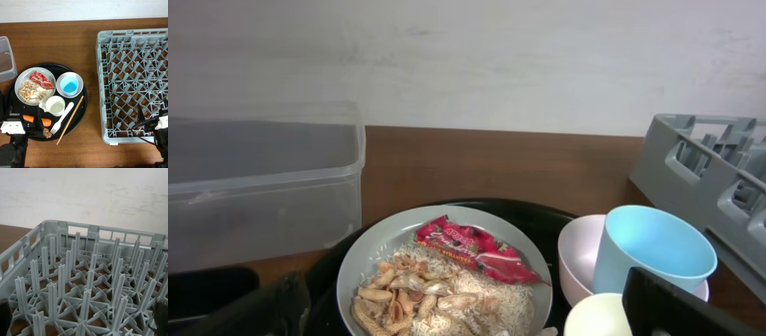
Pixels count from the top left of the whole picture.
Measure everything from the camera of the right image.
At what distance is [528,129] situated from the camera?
24.86 inches

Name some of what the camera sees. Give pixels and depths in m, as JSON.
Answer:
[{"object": "plate", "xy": [373, 260], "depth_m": 0.313}]

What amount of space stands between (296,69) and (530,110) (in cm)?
41.6

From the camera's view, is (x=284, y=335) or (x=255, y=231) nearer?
(x=284, y=335)

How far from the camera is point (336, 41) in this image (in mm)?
530

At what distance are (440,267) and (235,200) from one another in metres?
0.177

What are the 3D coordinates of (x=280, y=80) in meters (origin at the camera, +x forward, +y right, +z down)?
(0.553, -0.316, -0.150)

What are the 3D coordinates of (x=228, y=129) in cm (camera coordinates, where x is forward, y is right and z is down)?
(40.6, -29.8, -4.9)

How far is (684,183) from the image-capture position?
0.393 meters

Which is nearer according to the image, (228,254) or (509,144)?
(228,254)

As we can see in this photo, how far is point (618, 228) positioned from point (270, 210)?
30.1 cm

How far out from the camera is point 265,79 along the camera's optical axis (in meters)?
0.550

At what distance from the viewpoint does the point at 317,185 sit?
282mm

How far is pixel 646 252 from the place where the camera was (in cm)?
28.1

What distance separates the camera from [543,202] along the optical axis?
0.434m

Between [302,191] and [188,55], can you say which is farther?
[188,55]

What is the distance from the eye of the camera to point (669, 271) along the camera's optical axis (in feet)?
0.859

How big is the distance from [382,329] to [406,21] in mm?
454
